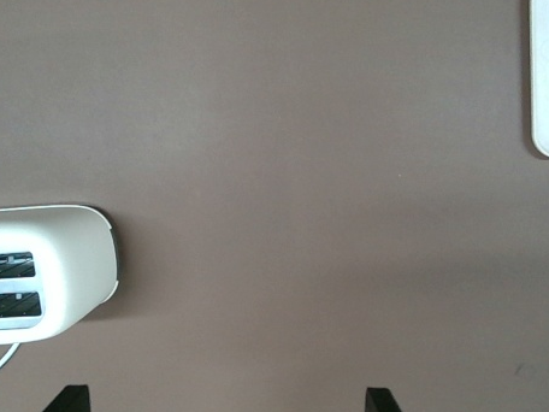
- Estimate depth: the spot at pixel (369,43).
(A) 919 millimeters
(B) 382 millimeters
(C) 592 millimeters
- C
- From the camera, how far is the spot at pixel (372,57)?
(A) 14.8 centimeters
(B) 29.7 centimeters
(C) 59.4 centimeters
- C
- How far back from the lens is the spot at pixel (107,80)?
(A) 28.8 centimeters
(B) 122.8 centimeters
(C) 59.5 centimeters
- C
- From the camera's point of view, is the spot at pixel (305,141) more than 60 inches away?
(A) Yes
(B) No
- B
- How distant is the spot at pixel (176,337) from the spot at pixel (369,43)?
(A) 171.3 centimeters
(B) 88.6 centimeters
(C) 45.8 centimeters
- C
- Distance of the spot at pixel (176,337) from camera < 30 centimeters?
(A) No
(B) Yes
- A
